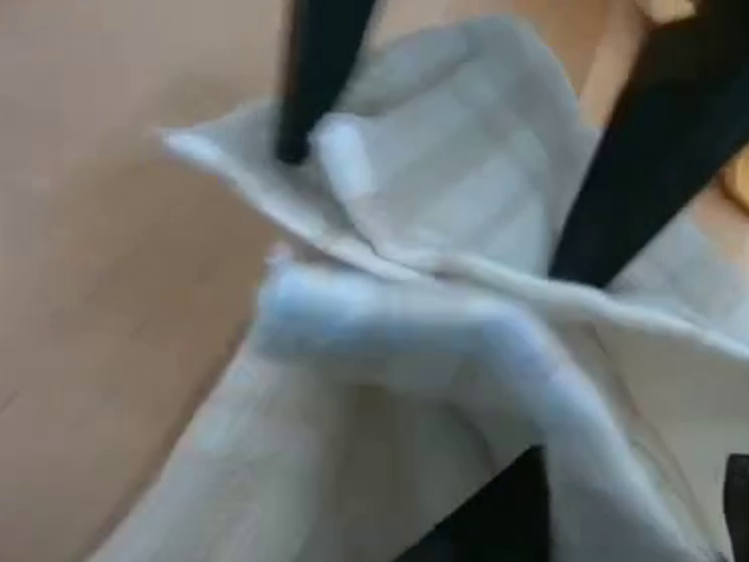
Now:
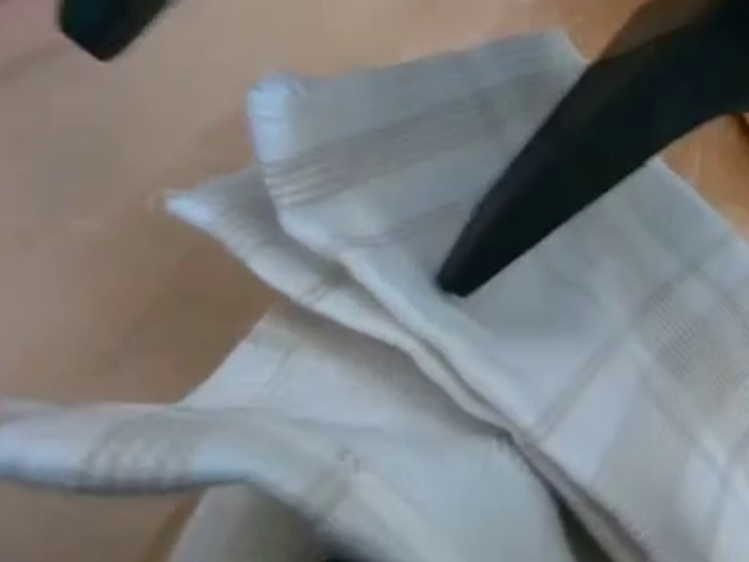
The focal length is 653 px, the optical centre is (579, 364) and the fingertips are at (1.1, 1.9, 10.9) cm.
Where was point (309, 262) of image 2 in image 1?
[314, 207]
